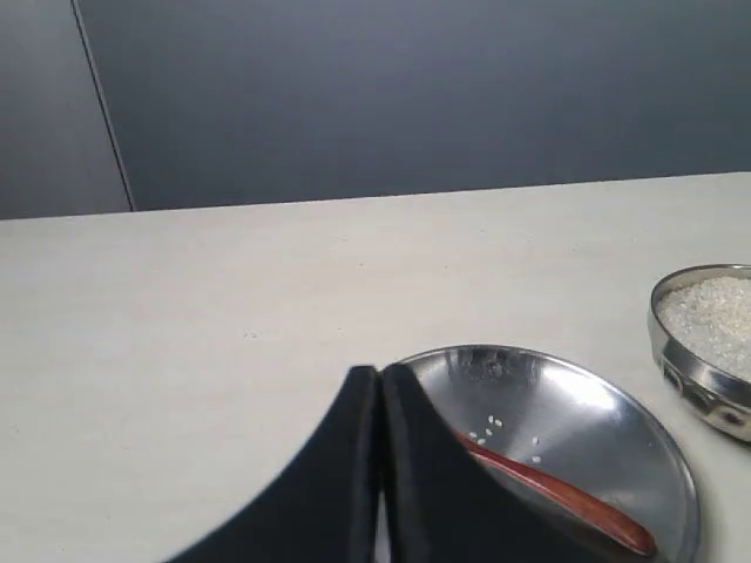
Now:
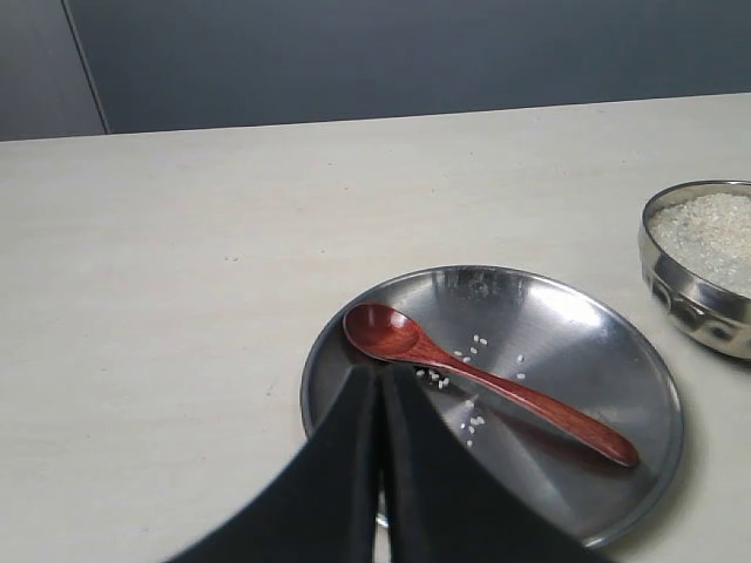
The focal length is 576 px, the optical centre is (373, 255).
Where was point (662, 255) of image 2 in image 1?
[670, 339]
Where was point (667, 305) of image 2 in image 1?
[678, 388]
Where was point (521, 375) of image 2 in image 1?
[536, 459]
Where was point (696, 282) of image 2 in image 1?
[705, 368]
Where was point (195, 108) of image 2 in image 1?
[215, 184]
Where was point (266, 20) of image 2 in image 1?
[285, 104]
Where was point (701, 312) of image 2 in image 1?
[712, 397]
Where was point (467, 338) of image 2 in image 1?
[482, 419]
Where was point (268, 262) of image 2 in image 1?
[285, 338]
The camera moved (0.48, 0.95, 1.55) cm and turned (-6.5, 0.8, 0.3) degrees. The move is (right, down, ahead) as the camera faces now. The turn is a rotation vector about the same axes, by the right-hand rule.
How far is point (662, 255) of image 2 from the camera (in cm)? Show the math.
Same point in image 1: (670, 339)
Lens distortion: small
Without the rotation = (670, 339) rotated by (6.5, -0.8, -0.3) degrees = (657, 271)
Parallax in y = 271 - 255 = 16 px
Pixels from centre = 271 - 255 = 16 px
Depth = (focal length × move down - pixels from centre × move ahead) / parallax = (576 × 0.95 - 16 × 1.55) / 16 = (547.2 - 24.8) / 16 = 522.4 / 16 = 32.6 cm
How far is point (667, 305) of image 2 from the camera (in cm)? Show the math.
Same point in image 1: (678, 388)
Lens distortion: small
Without the rotation = (678, 388) rotated by (6.5, -0.8, -0.3) degrees = (663, 318)
Parallax in y = 318 - 305 = 13 px
Pixels from centre = 318 - 255 = 63 px
Depth = (focal length × move down - pixels from centre × move ahead) / parallax = (576 × 0.95 - 63 × 1.55) / 13 = (547.2 - 97.65) / 13 = 449.55 / 13 = 34.6 cm
